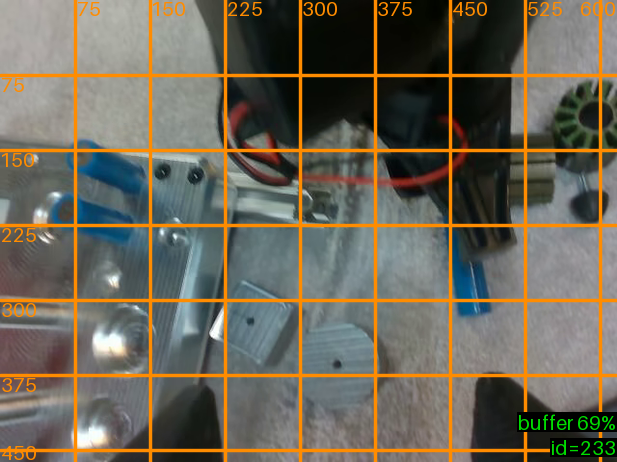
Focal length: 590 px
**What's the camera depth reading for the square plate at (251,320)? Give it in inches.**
13.8

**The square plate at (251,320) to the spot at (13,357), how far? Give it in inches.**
5.7

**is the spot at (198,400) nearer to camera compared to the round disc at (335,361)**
Yes.

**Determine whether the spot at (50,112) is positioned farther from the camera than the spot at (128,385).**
Yes.

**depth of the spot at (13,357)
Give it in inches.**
14.0

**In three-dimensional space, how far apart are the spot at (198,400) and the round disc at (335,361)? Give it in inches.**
9.6

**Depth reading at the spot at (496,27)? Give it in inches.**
6.9

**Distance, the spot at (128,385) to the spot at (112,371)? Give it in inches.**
0.5

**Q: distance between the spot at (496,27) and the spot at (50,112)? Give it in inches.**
14.9

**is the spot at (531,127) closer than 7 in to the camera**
No.

